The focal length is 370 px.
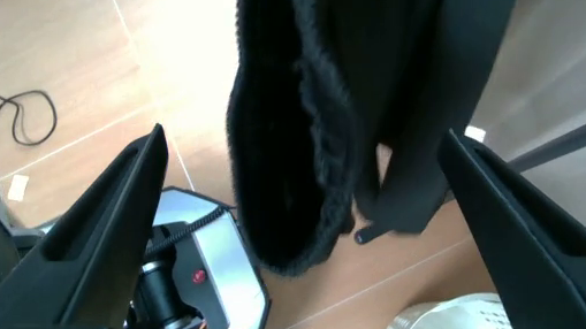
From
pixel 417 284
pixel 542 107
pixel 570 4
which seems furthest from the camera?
pixel 417 284

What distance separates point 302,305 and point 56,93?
1.125 metres

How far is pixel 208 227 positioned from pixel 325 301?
0.439 meters

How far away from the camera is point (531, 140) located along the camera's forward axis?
0.862 m

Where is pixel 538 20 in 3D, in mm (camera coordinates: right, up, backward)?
(434, 257, -671)

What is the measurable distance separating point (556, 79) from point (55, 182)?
143.6 cm

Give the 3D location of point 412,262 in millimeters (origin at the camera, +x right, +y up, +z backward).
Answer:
(354, -291, -1123)

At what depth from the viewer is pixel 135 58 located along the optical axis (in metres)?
1.332

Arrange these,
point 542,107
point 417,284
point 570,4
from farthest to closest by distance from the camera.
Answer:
point 417,284 > point 542,107 > point 570,4

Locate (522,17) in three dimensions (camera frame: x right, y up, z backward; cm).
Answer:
(41.9, 26.9, -69.2)

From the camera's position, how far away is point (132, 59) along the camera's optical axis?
4.365 ft

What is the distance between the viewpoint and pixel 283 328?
1097 mm

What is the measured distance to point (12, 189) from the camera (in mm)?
1222

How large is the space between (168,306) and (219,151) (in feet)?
1.704

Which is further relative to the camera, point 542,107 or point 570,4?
point 542,107

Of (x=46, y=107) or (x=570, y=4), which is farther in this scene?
(x=46, y=107)

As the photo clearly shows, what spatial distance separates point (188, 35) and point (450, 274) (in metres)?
1.186

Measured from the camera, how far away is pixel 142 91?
130.2 centimetres

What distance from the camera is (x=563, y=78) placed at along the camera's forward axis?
29.40 inches

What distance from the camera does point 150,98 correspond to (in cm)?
129.6

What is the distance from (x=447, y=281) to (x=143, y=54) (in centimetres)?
126.4

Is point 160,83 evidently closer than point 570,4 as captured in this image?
No

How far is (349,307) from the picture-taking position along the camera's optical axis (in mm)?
1102
